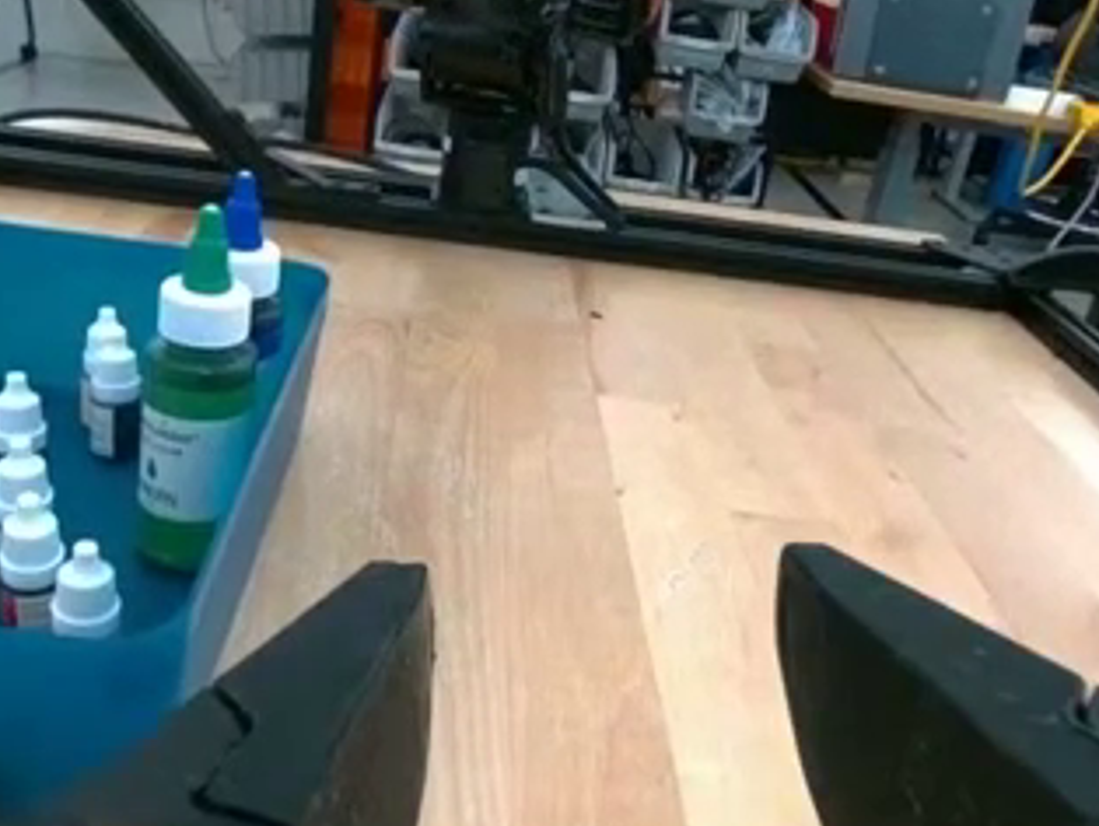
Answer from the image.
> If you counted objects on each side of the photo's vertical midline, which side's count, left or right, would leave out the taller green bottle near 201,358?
right
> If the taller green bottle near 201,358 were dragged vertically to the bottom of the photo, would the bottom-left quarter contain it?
yes
